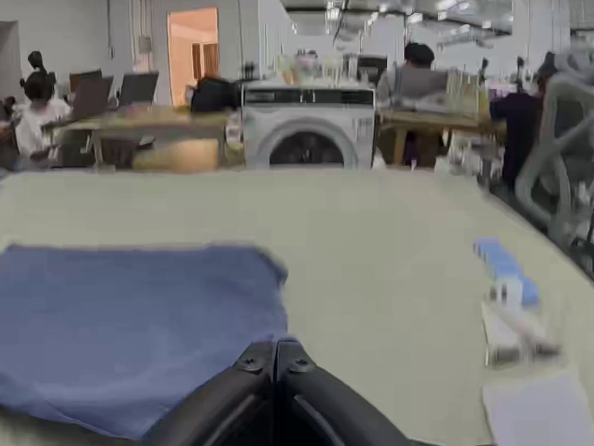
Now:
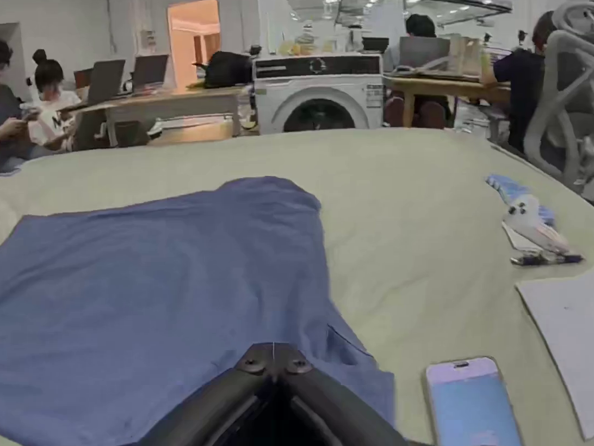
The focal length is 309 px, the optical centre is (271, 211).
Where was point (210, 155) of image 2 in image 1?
[189, 192]
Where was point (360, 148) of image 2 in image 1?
[344, 195]
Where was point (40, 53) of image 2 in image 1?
[36, 54]
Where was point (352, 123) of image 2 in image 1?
[340, 157]
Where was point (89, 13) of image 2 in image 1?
[89, 15]
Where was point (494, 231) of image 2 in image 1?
[473, 310]
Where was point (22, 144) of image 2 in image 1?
[8, 152]
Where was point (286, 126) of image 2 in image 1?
[273, 157]
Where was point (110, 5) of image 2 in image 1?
[110, 9]
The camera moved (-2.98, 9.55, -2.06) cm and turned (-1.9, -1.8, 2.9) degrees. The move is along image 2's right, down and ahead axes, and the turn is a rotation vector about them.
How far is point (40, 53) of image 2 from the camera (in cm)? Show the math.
In image 1: (36, 54)
Lens distortion: too large to triangulate
Depth by eye ≈ 278.6 cm
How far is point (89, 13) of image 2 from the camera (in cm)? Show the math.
In image 1: (89, 15)
Lens distortion: too large to triangulate
Depth by eye ≈ 429.7 cm
